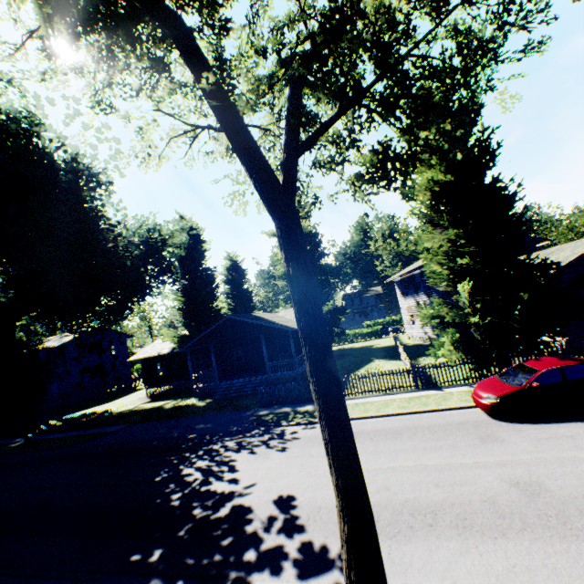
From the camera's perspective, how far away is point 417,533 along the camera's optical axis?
20.4ft

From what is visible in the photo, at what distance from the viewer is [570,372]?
405 inches

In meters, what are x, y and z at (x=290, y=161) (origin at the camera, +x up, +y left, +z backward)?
(2.08, 0.02, -4.68)

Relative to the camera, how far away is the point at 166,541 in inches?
297

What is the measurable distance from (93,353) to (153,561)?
4418 centimetres

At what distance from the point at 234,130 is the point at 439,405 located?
1350cm

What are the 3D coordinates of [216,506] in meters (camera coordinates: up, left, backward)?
(-6.36, 2.23, -8.65)

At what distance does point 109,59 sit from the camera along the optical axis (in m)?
5.95

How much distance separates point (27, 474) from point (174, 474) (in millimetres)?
9650

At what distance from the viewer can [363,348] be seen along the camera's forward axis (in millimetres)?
38531

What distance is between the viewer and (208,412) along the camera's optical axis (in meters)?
20.2

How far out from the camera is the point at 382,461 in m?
9.37

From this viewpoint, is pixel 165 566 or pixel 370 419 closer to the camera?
pixel 165 566

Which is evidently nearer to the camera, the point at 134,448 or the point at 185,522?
the point at 185,522

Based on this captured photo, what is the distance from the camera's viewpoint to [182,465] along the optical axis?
12078mm

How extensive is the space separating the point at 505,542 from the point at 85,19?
41.9 ft

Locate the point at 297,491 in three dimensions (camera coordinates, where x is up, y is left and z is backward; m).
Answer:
(-5.89, -0.15, -8.63)

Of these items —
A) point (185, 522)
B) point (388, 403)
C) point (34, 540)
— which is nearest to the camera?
point (185, 522)

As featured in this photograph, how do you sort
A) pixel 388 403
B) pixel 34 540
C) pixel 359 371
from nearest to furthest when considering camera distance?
1. pixel 34 540
2. pixel 388 403
3. pixel 359 371

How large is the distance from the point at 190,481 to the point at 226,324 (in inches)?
629

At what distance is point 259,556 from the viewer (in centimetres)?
645

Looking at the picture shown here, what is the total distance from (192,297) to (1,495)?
2236cm

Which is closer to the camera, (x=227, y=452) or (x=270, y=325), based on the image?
(x=227, y=452)
